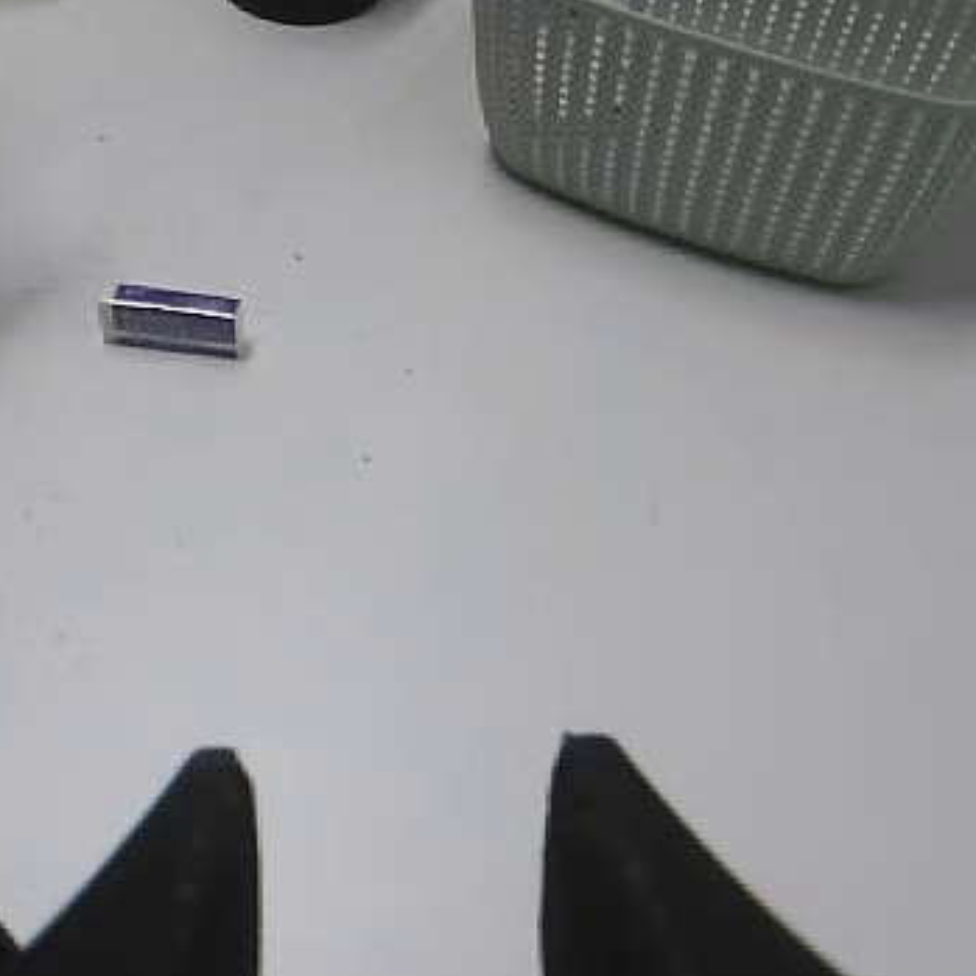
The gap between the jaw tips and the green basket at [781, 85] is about 39.0 centimeters.
